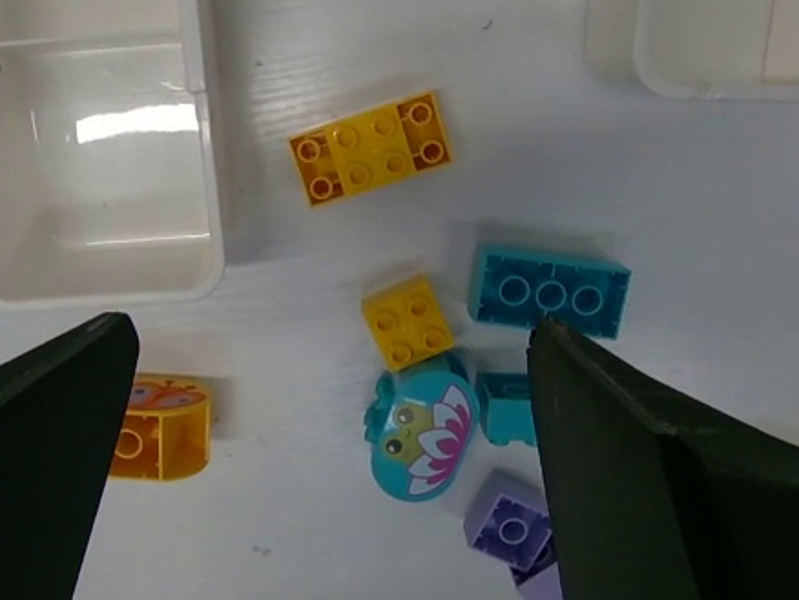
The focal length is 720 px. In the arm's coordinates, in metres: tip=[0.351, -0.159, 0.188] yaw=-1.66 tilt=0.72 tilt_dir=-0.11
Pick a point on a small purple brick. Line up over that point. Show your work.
Small purple brick: at (508, 524)
Going straight down, the gripper lands at: (329, 227)
Error right in the image: about 0.083 m
Error up in the image: about -0.136 m
Image right, in the arm's axes = (cos(yaw), sin(yaw)) = (cos(-1.66), sin(-1.66)) = (-0.089, -0.996)
Image up, in the arm's axes = (-sin(yaw), cos(yaw)) = (0.996, -0.089)
Move = error right * image right + error up * image up = 0.083 * (-0.089, -0.996) + (-0.136) * (0.996, -0.089) = (-0.143, -0.071) m
Target = tip + move = (0.351, -0.159) + (-0.143, -0.071) = (0.208, -0.230) m
Length of the move = sqrt((-0.143)^2 + (-0.071)^2) = 0.160 m
Lined up already (within 0.02 m)? 0.160 >= 0.02, so no
